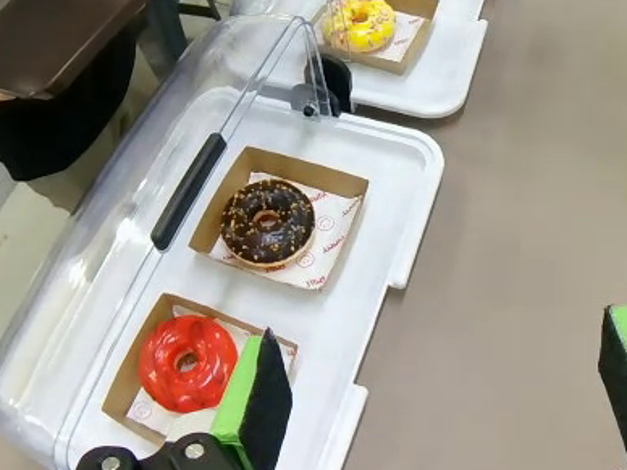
Tell me how wide the dark donut at pixel (267, 218) is.
Answer: 3.6 inches.
What distance is there between the red donut at pixel (188, 356) and the dark donut at pixel (267, 218)?
Answer: 6.0 inches.
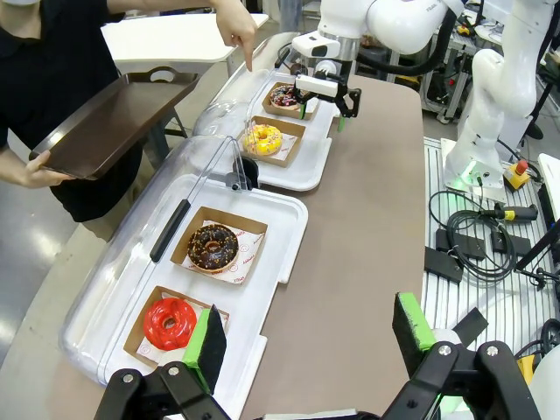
What distance is there between the red donut at pixel (170, 321) and the dark donut at pixel (213, 249)?
Answer: 5.8 inches.
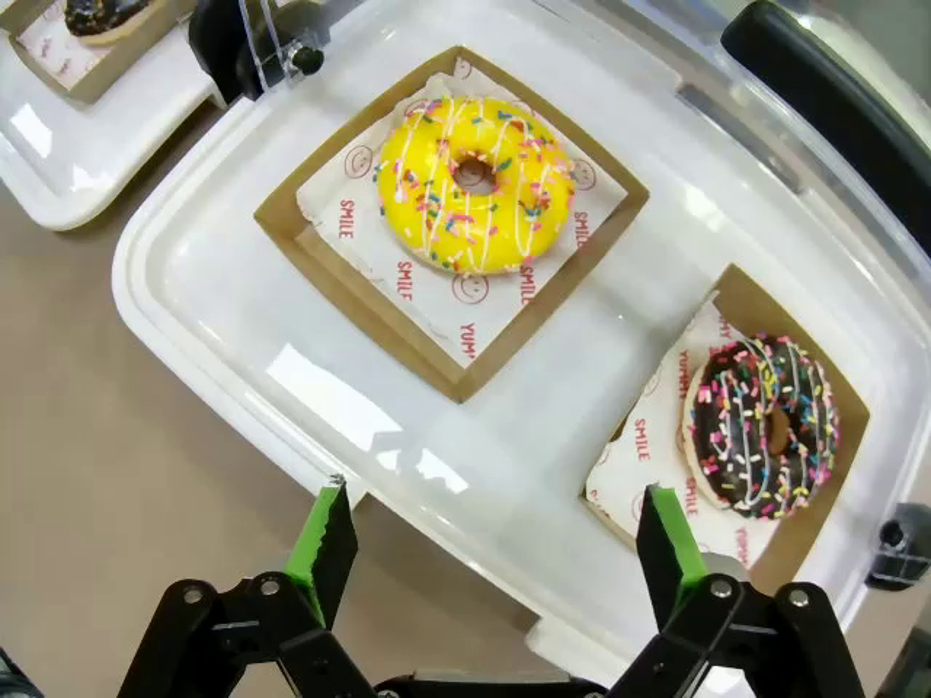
What distance is there between the yellow donut at pixel (473, 233) and the sprinkled donut at pixel (758, 377)?
Answer: 5.9 inches.
